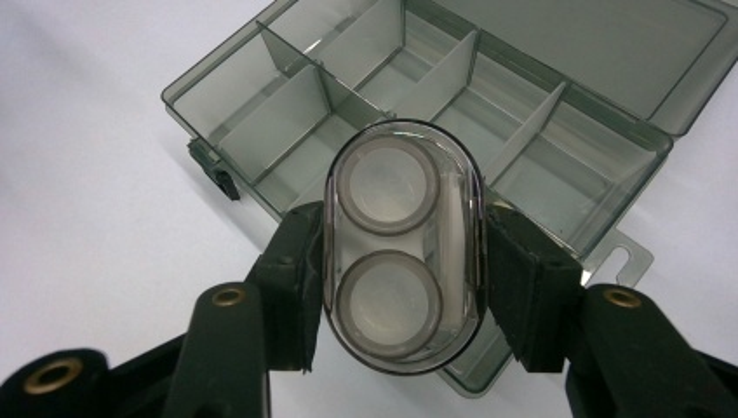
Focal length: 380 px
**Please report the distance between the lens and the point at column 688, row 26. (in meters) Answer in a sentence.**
Seen from the camera, the point at column 688, row 26 lies at a depth of 0.212 m.

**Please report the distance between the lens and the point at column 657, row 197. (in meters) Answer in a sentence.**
Seen from the camera, the point at column 657, row 197 lies at a depth of 0.185 m.

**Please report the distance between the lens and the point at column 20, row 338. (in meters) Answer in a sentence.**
Seen from the camera, the point at column 20, row 338 lies at a depth of 0.192 m.

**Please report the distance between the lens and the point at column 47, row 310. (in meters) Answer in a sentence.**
Seen from the camera, the point at column 47, row 310 lies at a depth of 0.196 m.

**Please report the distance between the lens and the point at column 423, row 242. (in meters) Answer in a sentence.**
Seen from the camera, the point at column 423, row 242 lies at a depth of 0.082 m.

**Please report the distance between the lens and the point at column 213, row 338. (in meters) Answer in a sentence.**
Seen from the camera, the point at column 213, row 338 lies at a depth of 0.056 m.

